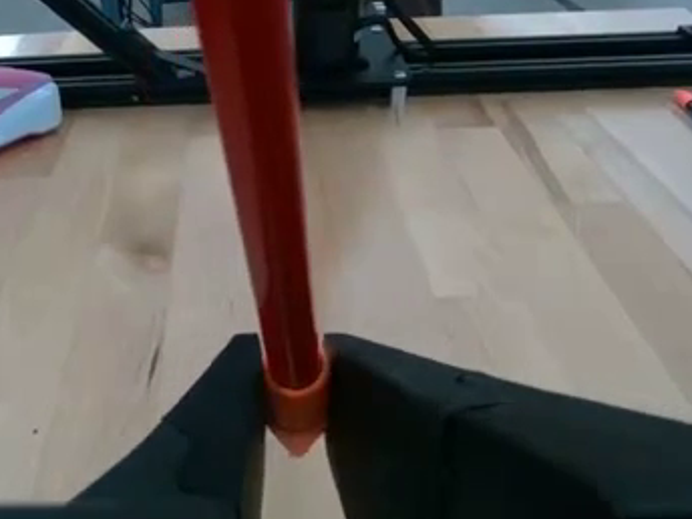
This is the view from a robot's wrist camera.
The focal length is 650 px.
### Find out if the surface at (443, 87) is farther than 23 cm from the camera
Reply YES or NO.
YES

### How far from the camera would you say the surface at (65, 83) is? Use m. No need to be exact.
0.51 m, roughly.

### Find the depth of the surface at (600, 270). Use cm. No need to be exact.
39 cm, roughly.

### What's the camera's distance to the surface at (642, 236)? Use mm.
About 416 mm.

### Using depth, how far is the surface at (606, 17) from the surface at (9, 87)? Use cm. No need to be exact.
Approximately 58 cm.

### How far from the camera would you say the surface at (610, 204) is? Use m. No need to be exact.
0.44 m.

